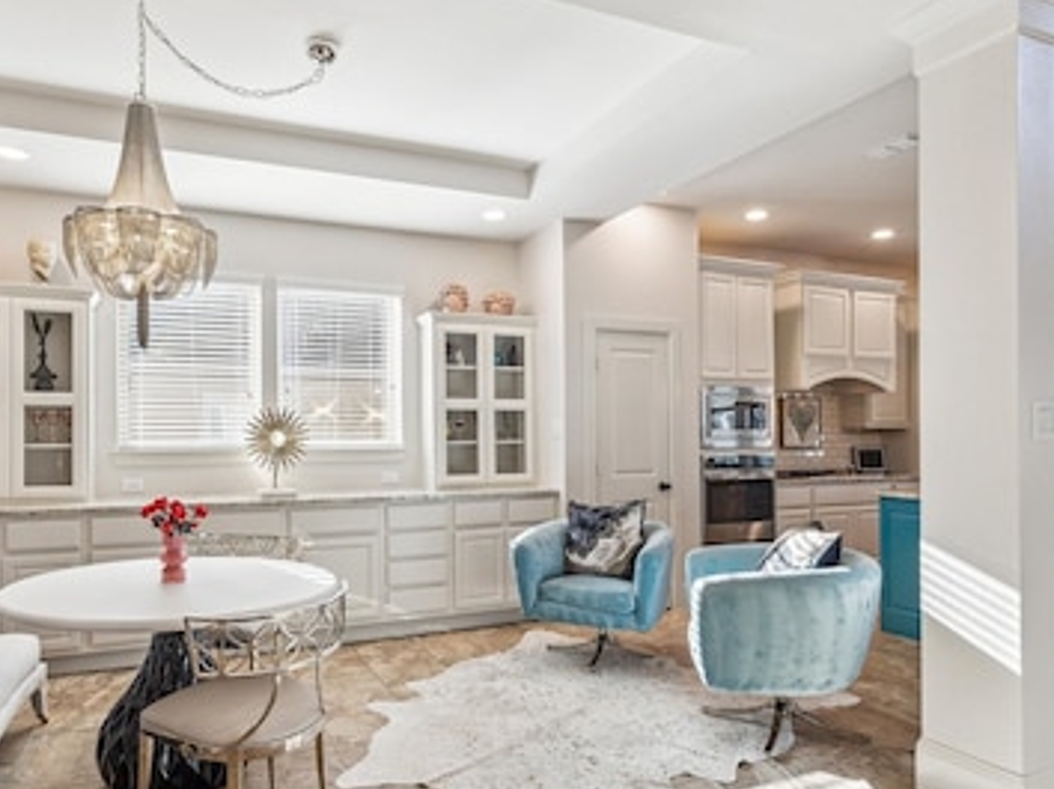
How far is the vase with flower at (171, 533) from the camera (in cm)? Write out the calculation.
Edge pixels: (168, 496), (168, 584)
Physical span ≈ 32.6 cm
Span in the image = 584 − 496 = 88 px
Focal length ≈ 790 px
Depth = focal length × physical span ÷ span in the image = 790 × 32.6 ÷ 88 = 292.7 cm
